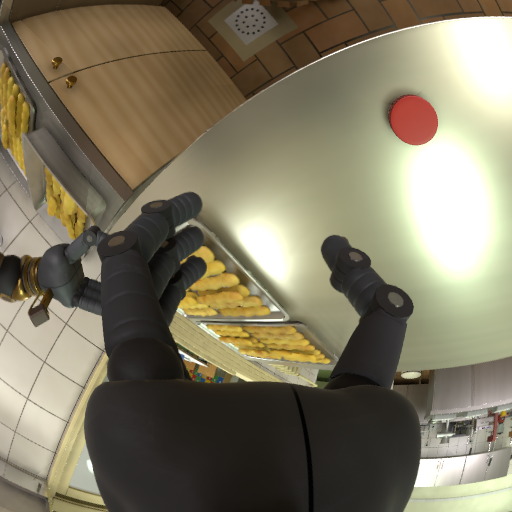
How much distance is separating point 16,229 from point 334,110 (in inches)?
42.48

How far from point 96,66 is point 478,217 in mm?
825

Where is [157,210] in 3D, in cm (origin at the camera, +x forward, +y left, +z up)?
(9.4, 4.6, 2.1)

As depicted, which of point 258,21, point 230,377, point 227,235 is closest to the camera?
point 227,235

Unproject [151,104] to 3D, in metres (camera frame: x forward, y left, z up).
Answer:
(0.435, 0.275, 0.398)

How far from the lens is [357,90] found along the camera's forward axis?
15.1cm

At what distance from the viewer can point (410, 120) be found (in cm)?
14.1

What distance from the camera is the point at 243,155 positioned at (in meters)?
0.252

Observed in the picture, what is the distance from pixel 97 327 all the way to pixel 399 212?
104.5cm

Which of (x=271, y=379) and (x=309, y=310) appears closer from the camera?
(x=309, y=310)

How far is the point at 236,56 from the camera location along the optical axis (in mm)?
704

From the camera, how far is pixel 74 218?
1.640ft

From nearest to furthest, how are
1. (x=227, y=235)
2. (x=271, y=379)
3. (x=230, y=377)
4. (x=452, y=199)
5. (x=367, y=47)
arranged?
(x=367, y=47), (x=452, y=199), (x=227, y=235), (x=271, y=379), (x=230, y=377)

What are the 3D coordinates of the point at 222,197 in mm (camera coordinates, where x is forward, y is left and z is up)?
(316, 50, 87)

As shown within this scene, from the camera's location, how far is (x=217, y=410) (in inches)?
1.12

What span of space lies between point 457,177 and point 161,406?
0.978ft

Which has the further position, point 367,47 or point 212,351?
point 212,351

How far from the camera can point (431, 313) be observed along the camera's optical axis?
13.13 inches

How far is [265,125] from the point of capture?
21.4cm

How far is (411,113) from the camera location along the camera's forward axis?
0.136 meters

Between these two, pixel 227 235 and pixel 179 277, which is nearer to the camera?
pixel 179 277

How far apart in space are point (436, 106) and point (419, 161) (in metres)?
0.066

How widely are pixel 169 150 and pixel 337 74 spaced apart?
446 millimetres
